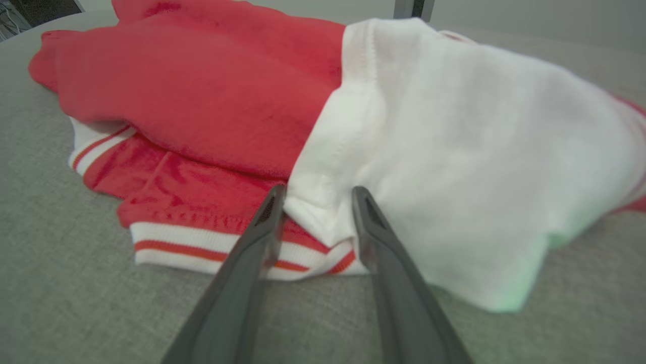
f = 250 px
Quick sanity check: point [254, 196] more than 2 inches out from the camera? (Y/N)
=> Y
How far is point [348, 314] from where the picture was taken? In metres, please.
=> 0.078
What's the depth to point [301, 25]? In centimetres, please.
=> 14.7
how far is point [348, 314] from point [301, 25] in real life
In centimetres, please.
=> 15.3
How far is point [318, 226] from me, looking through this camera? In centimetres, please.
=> 9.3
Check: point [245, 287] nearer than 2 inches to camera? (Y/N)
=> N
